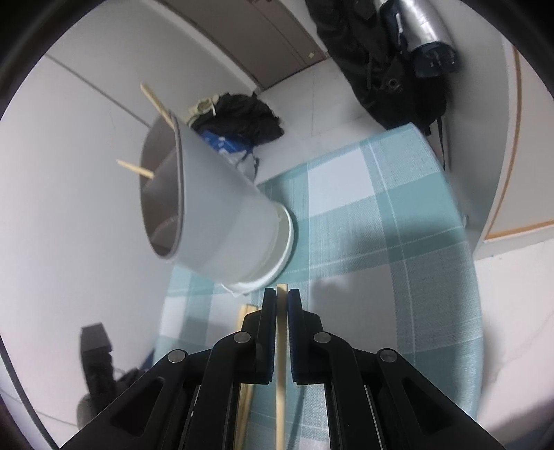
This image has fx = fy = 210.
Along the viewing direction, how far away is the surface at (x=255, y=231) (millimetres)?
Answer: 185 mm
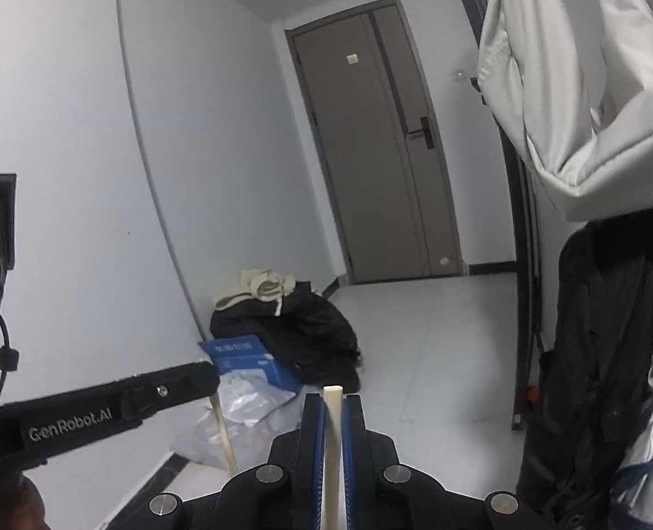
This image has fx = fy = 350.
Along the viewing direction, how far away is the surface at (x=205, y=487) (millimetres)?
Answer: 931 mm
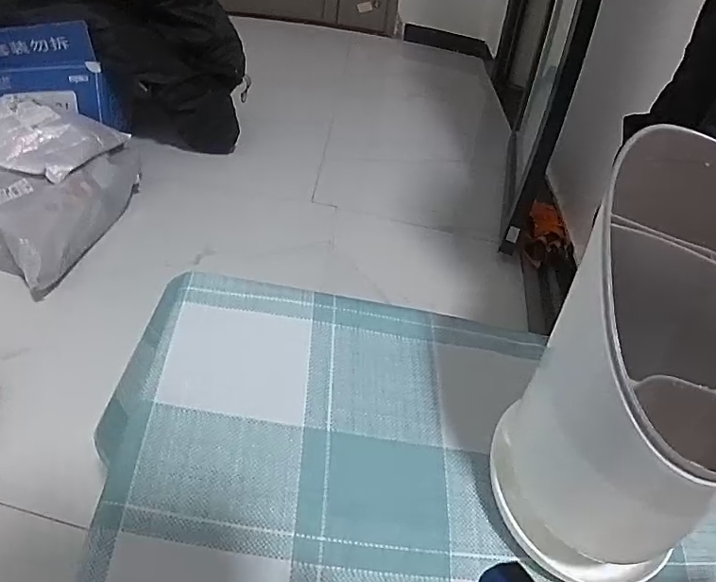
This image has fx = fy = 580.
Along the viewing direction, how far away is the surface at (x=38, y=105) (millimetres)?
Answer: 1003 mm
